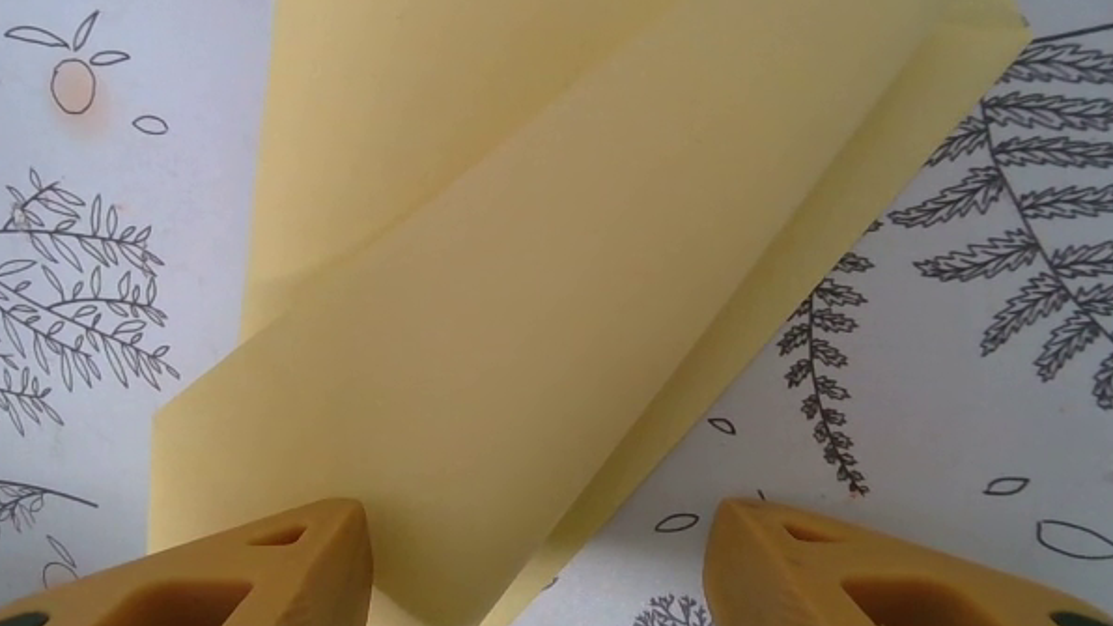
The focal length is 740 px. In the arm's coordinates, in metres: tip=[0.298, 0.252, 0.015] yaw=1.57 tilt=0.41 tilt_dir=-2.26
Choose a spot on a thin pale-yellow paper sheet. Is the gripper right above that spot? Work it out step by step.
Thin pale-yellow paper sheet: pixel (559, 180)
Spot straight below the gripper: (546, 536)
Offset right in the picture ≈ 0.003 m
Offset up in the picture ≈ 0.046 m
Picture right, in the arm's axes = (cos(yaw), sin(yaw)) = (cos(1.57), sin(1.57)) = (0.001, 1.000)
Picture up, in the arm's axes = (-sin(yaw), cos(yaw)) = (-1.000, 0.001)
Move = offset right × picture right + offset up × picture up = 0.003 × (0.001, 1.000) + 0.046 × (-1.000, 0.001) = (-0.046, 0.003) m
Target = tip + move = (0.298, 0.252) + (-0.046, 0.003) = (0.252, 0.255) m
Distance to move = √((-0.046)² + 0.003²) = 0.046 m
Lined up (within 0.02 m)? 0.046 ≥ 0.02, so no
